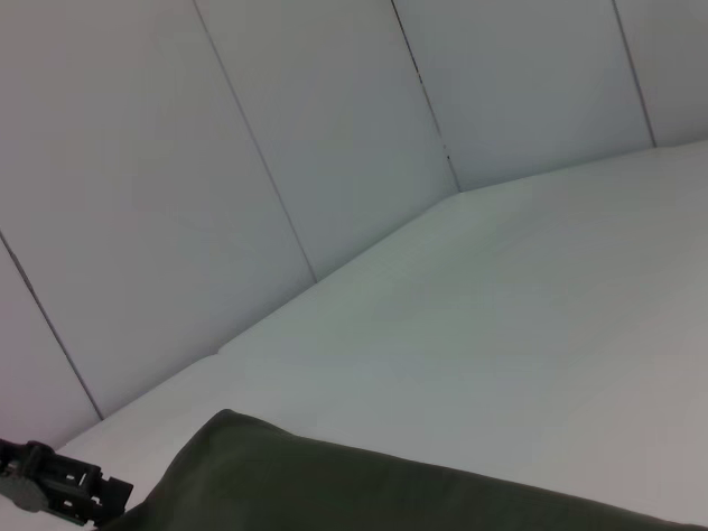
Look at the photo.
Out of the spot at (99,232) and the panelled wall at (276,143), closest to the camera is the spot at (99,232).
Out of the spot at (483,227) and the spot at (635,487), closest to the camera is the spot at (635,487).
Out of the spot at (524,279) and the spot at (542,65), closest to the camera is the spot at (524,279).
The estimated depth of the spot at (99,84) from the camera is 887 millimeters.
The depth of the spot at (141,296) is 911 millimeters.
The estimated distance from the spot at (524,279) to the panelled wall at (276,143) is 499 millimeters.
